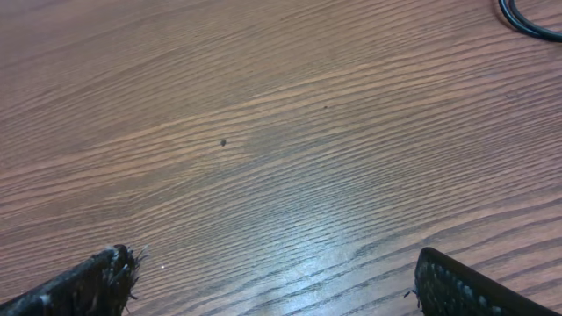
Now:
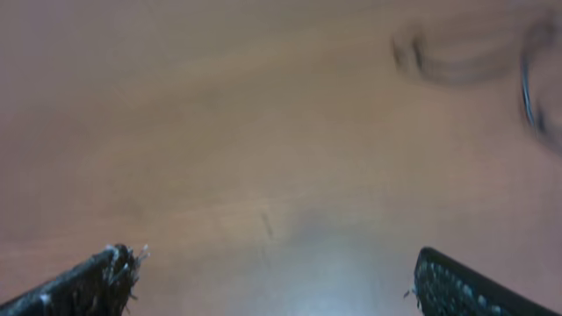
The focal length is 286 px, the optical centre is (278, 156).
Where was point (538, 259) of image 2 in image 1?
[494, 125]
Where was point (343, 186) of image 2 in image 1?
[297, 76]
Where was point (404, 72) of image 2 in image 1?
out of view
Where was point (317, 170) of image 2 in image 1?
[268, 63]
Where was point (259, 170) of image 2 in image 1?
[203, 70]
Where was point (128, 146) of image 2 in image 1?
[48, 61]
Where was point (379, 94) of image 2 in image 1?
out of view
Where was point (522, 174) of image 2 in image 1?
[486, 44]
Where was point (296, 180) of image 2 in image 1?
[245, 76]
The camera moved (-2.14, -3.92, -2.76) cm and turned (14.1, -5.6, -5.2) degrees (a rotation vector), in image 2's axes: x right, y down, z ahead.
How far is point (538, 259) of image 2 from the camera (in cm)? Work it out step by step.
Match in image 1: (494, 125)
Lens distortion: small
With the camera's turn undone = (494, 125) rotated by (-14.1, 5.6, 5.2) degrees = (544, 219)
Disparity in y = 219 - 259 = -40 px
Pixels from centre = 219 - 156 = 63 px
Depth = (focal length * move down - pixels from centre * move ahead) / disparity = (286 * (-3.92) - 63 * (-2.76)) / (-40) = (-1121.12 - (-173.88)) / (-40) = -947.24 / (-40) = 23.7 cm
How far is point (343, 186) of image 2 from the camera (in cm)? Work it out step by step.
Match in image 1: (297, 76)
Lens distortion: small
With the camera's turn undone = (297, 76) rotated by (-14.1, 5.6, 5.2) degrees = (328, 151)
Disparity in y = 151 - 186 = -35 px
Pixels from centre = 151 - 156 = -5 px
Depth = (focal length * move down - pixels from centre * move ahead) / disparity = (286 * (-3.92) - (-5) * (-2.76)) / (-35) = (-1121.12 - 13.8) / (-35) = -1134.92 / (-35) = 32.4 cm
